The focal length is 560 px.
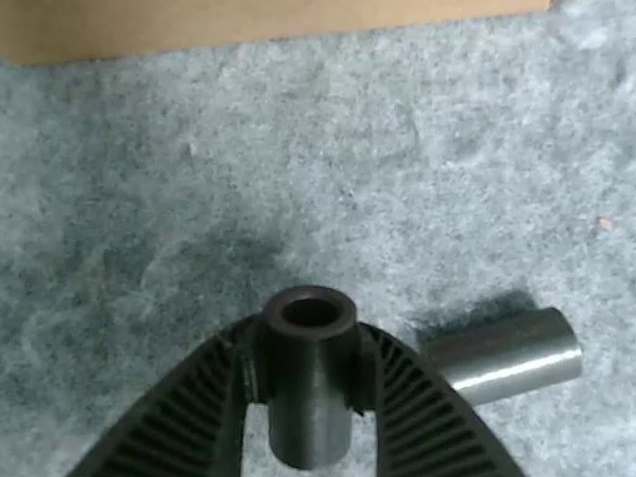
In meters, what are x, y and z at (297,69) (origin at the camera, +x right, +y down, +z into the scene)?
(-0.006, -0.048, 0.160)

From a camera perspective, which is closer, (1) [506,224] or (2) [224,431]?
(2) [224,431]

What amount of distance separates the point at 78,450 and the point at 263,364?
0.066 meters

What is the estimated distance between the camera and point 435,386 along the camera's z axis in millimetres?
101

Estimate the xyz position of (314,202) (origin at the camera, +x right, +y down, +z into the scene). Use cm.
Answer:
(-0.1, -1.0, 15.4)

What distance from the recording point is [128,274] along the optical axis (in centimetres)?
15.3

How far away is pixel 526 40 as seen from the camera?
158mm

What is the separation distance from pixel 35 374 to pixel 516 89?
150mm

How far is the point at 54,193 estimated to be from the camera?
157 mm

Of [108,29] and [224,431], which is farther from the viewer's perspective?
[108,29]

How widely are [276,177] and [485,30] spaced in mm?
73

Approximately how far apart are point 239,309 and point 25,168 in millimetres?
71

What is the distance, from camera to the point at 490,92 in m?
0.156

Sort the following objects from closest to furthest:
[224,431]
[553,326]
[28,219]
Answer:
1. [224,431]
2. [553,326]
3. [28,219]

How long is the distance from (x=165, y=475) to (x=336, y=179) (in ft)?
0.300

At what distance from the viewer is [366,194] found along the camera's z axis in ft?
0.503

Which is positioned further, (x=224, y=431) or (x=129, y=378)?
(x=129, y=378)

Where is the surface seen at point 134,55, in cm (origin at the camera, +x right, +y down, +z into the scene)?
(-5.2, -5.2, 16.2)

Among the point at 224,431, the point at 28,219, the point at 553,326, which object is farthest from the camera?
the point at 28,219

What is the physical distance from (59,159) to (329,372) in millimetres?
100

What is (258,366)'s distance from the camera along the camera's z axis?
11.3 cm

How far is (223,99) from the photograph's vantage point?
15.9 centimetres

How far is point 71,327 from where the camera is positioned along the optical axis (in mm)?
151
